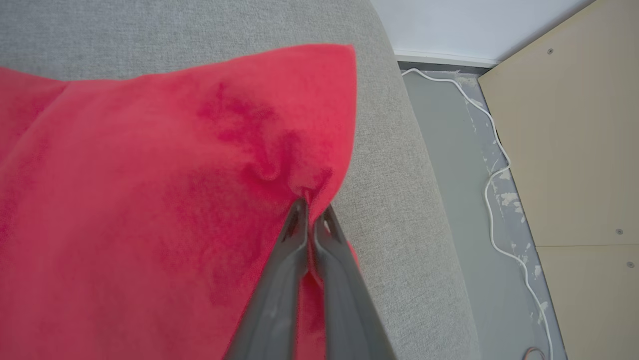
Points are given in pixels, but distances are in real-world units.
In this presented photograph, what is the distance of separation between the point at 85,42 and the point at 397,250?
0.261m

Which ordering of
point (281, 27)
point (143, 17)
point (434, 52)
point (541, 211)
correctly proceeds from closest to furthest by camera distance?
point (143, 17) < point (281, 27) < point (434, 52) < point (541, 211)

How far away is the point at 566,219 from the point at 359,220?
2.436 feet

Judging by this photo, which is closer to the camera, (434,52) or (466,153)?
(434,52)

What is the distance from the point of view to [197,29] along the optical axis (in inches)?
7.16

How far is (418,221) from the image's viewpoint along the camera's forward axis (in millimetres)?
212

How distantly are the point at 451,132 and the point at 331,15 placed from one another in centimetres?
61.9

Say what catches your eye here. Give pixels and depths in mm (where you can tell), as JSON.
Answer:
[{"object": "white cable", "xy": [485, 196]}, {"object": "tan wooden panel", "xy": [574, 150], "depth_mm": 579}]

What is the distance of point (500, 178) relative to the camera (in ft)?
2.410

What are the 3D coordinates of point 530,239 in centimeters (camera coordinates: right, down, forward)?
(60.4, 17.4, 67.8)

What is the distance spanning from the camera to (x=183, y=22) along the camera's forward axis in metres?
0.180

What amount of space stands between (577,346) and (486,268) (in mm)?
318

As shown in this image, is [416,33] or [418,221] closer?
[418,221]

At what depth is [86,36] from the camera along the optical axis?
0.496ft

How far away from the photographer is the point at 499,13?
504 millimetres

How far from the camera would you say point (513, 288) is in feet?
2.047

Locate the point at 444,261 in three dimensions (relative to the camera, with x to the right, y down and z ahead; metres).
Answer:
(0.110, 0.072, 0.211)

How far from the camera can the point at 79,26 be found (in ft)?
0.499
